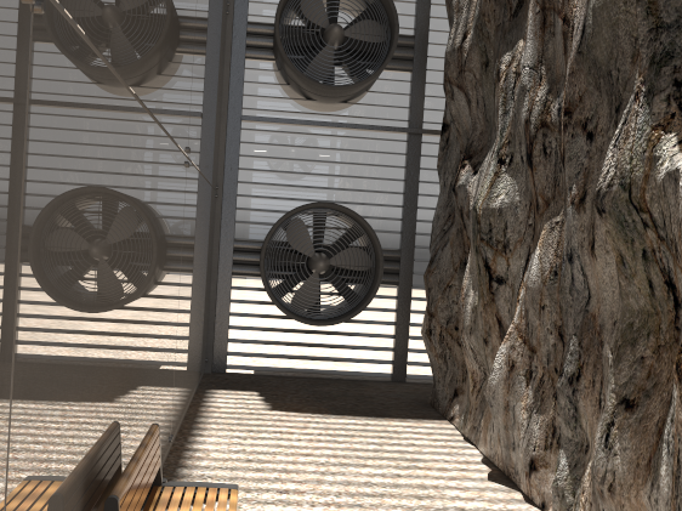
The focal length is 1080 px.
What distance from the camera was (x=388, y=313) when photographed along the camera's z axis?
50.7 feet

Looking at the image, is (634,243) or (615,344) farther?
(615,344)

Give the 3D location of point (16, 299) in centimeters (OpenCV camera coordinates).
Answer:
(-88, 12, 294)

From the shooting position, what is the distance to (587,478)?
7.04m

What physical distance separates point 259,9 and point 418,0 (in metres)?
2.25

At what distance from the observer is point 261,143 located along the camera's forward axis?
15091mm

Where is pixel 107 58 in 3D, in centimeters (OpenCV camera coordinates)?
(-92, -78, 429)

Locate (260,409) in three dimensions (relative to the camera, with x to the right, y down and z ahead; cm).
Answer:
(-90, 172, 1202)

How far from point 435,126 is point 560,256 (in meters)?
7.66

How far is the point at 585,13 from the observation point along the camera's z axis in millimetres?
7535

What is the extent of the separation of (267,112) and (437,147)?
2476mm

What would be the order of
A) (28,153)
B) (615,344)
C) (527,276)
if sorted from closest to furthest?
1. (28,153)
2. (615,344)
3. (527,276)

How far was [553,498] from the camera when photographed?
24.6ft

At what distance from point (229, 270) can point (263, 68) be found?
9.46ft

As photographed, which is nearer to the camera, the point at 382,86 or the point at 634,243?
the point at 634,243

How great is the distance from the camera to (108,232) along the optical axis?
461 cm

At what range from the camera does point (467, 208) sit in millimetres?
11448

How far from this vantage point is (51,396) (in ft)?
11.5

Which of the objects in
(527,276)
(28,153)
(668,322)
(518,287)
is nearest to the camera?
(28,153)

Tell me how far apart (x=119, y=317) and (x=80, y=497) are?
110 centimetres

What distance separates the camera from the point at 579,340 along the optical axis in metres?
7.44

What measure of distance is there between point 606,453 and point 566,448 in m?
1.26

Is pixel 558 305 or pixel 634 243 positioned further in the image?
pixel 558 305
